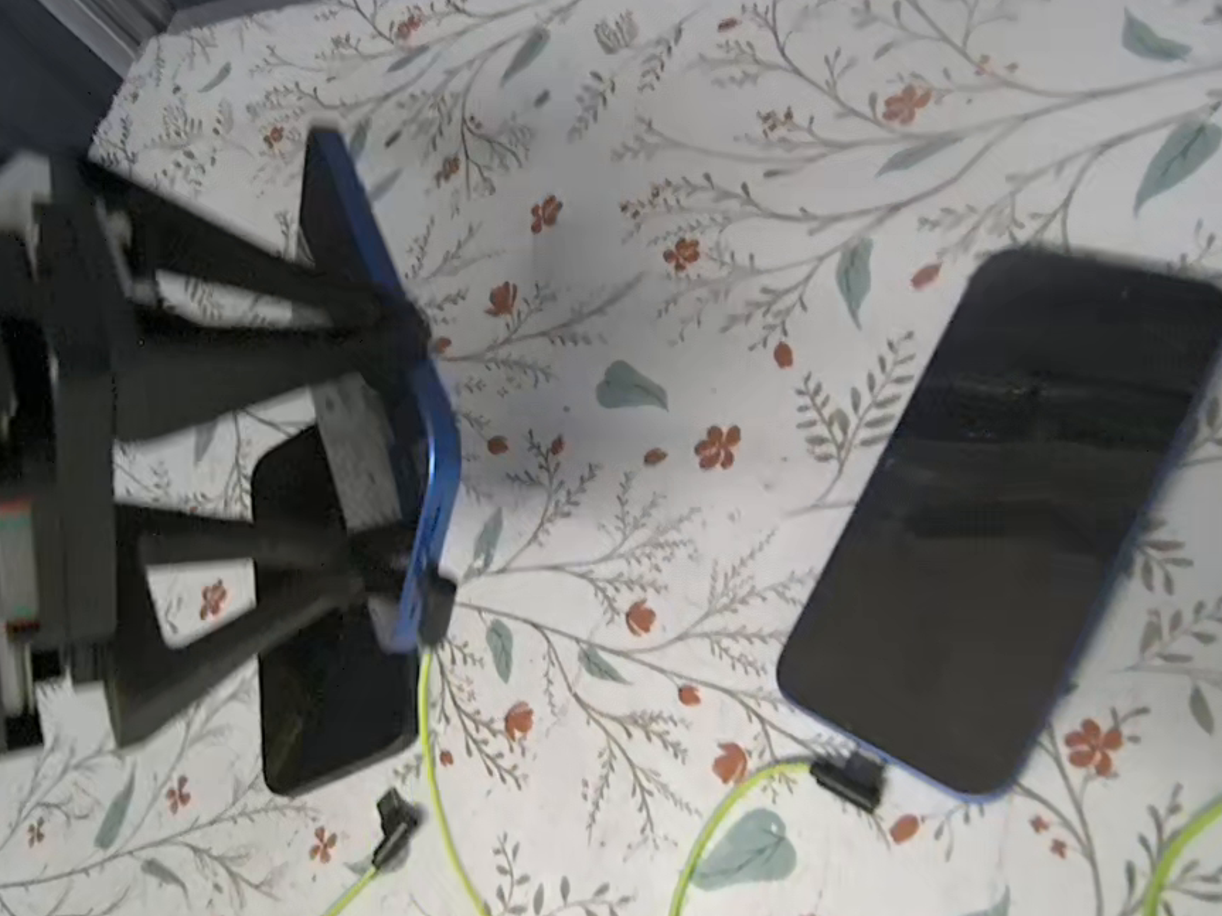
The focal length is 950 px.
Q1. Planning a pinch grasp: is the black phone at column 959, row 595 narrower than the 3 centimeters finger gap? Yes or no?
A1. no

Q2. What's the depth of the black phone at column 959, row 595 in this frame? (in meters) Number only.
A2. 0.264

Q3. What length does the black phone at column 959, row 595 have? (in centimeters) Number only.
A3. 14.8

